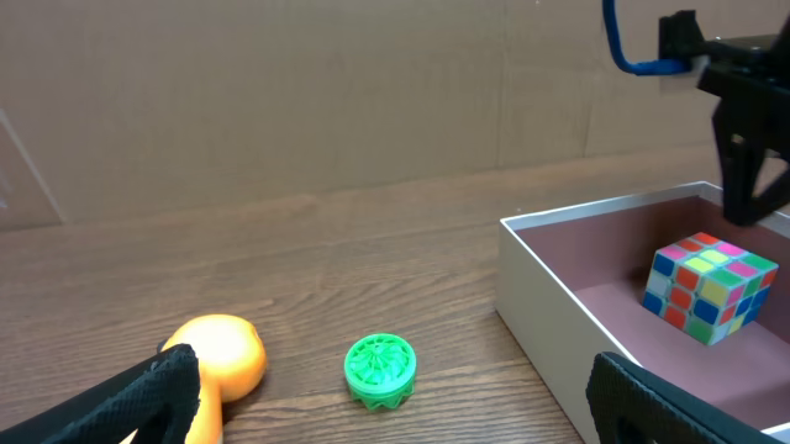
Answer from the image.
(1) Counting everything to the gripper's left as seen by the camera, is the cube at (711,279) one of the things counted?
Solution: No.
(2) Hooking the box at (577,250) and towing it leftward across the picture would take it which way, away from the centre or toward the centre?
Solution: Toward the centre.
